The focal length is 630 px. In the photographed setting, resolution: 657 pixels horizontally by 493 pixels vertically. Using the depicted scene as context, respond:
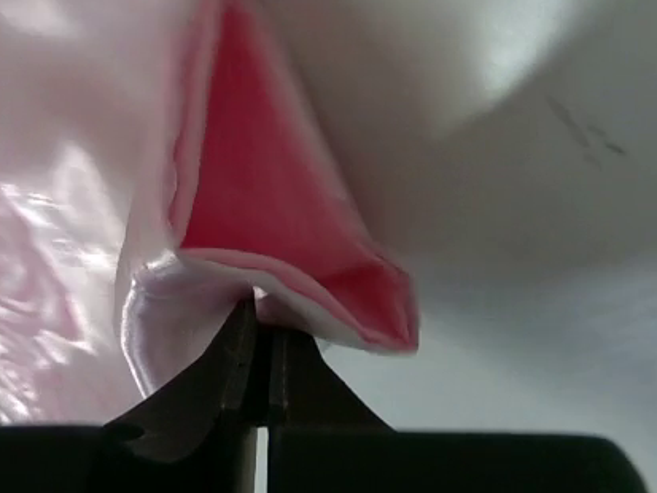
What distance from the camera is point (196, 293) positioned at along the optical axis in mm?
132

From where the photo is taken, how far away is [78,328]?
0.269m

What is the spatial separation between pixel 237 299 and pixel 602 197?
7.4 centimetres

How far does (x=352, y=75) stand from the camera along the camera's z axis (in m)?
0.123

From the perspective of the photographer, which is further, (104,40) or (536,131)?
(104,40)

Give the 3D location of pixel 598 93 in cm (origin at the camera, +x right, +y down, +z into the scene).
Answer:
(4.2, -2.4, 9.9)

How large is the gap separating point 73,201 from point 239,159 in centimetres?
10.0

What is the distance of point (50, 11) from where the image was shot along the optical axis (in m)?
0.161

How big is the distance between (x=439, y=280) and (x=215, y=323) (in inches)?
2.01

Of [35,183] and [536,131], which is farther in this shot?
[35,183]

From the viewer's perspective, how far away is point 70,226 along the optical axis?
0.725ft

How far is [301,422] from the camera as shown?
8.0 centimetres

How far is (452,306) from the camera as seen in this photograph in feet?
0.457

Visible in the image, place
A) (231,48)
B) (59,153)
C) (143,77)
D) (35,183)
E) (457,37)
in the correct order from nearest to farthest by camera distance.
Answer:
(457,37), (231,48), (143,77), (59,153), (35,183)

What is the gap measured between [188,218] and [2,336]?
27.1cm

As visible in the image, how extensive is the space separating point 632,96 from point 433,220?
45mm

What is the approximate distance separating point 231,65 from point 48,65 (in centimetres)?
7.6

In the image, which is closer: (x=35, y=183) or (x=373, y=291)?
(x=373, y=291)

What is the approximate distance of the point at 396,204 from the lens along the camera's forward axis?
0.133 m

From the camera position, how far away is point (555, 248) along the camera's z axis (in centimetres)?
11.8

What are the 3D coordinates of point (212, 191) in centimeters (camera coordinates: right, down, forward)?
(-2.5, -1.2, 13.3)

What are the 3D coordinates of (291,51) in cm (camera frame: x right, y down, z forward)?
(-0.8, -4.0, 12.8)

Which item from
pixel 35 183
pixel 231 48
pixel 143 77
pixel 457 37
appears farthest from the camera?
pixel 35 183
